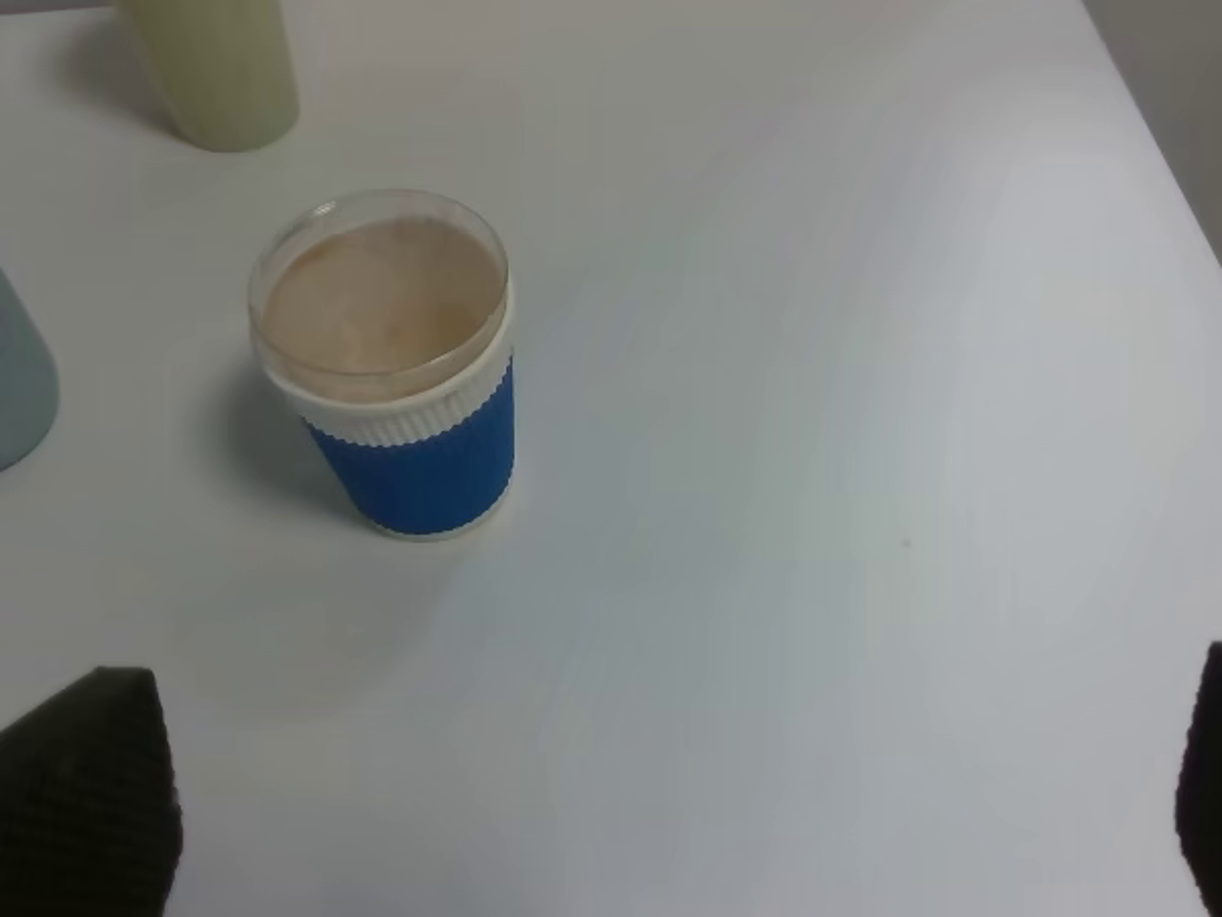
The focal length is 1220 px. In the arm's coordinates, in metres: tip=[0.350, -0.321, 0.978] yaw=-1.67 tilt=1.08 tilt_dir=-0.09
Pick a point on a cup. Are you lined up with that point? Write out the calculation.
Cup: at (417, 440)
Spot straight below the gripper: below the picture
Gap right in the picture: about -0.072 m
Gap up in the picture: about 0.174 m
Picture right, in the arm's axes = (cos(yaw), sin(yaw)) = (cos(-1.67), sin(-1.67)) = (-0.099, -0.995)
Picture up, in the arm's axes = (-sin(yaw), cos(yaw)) = (0.995, -0.099)
Move = gap right * picture right + gap up * picture up = -0.072 * (-0.099, -0.995) + 0.174 * (0.995, -0.099) = (0.180, 0.054) m
Target = tip + move = (0.350, -0.321) + (0.180, 0.054) = (0.530, -0.267) m
Distance to move = sqrt(0.180^2 + 0.054^2) = 0.188 m
Lined up (within 0.02 m)? 0.188 >= 0.02, so no
